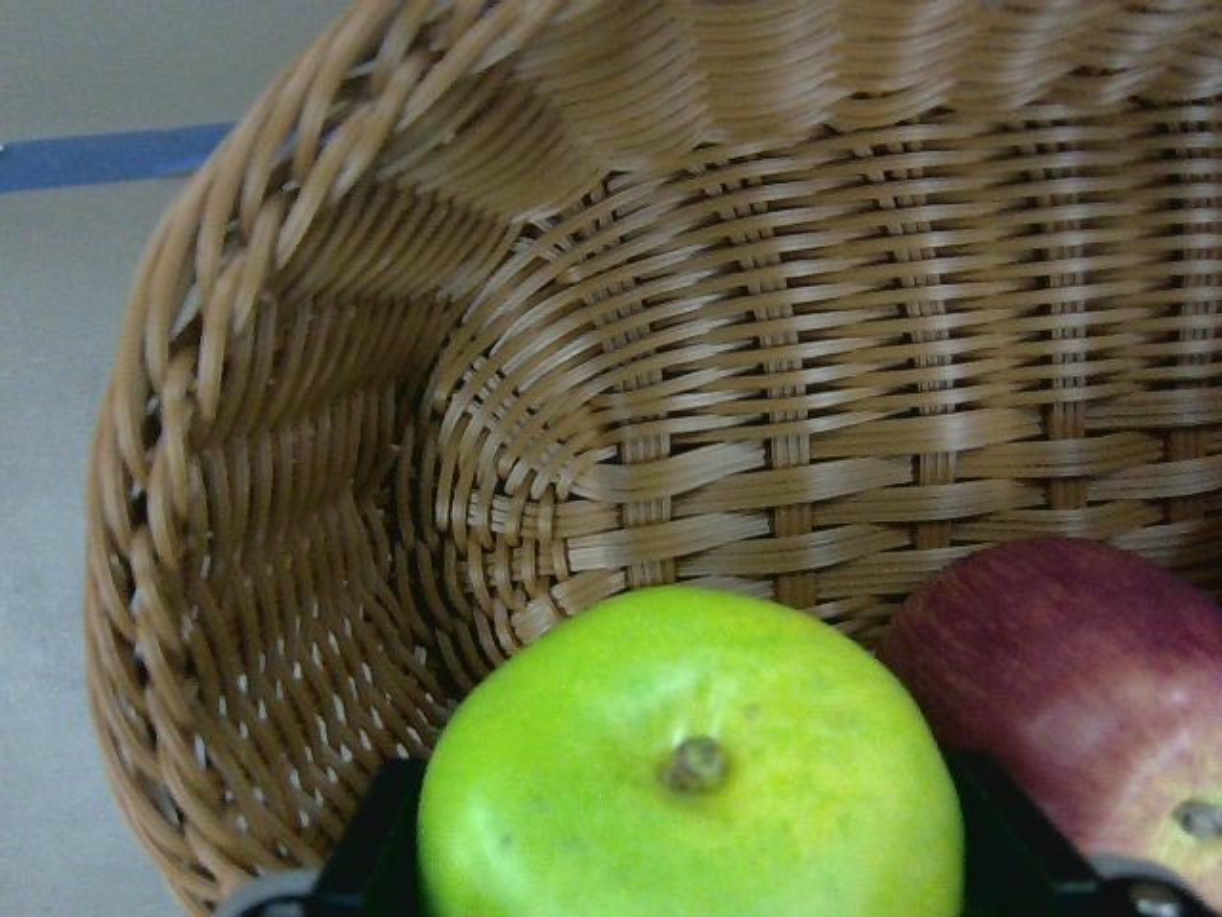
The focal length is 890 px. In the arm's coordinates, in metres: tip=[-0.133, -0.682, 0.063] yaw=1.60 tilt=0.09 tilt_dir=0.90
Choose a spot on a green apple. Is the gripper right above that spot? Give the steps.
Green apple: at (694, 753)
Where the gripper would land: (649, 662)
Error right in the picture: about -0.002 m
Error up in the picture: about 0.022 m, after correcting for the viewing angle (in raw pixels, the point is below the landing spot)
Picture right, in the arm's axes = (cos(yaw), sin(yaw)) = (cos(1.60), sin(1.60)) = (-0.029, 1.000)
Picture up, in the arm's axes = (-sin(yaw), cos(yaw)) = (-1.000, -0.029)
Move = error right * picture right + error up * picture up = -0.002 * (-0.029, 1.000) + 0.022 * (-1.000, -0.029) = (-0.022, -0.003) m
Target = tip + move = (-0.133, -0.682) + (-0.022, -0.003) = (-0.155, -0.685) m
Length of the move = sqrt((-0.022)^2 + (-0.003)^2) = 0.022 m
Lined up (within 0.02 m)? 0.022 >= 0.02, so no
